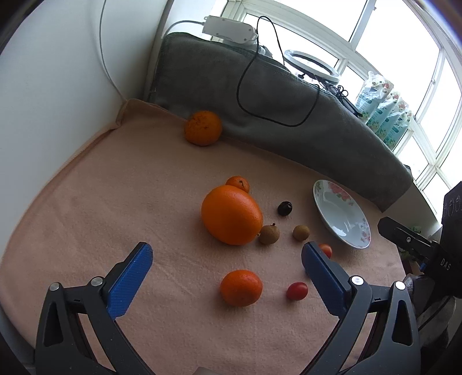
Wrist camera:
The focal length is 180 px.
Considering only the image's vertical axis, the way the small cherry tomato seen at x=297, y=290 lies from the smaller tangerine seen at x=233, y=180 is down.
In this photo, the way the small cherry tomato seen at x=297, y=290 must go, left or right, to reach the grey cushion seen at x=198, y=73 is left.
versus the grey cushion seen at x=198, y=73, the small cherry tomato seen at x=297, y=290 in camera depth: closer
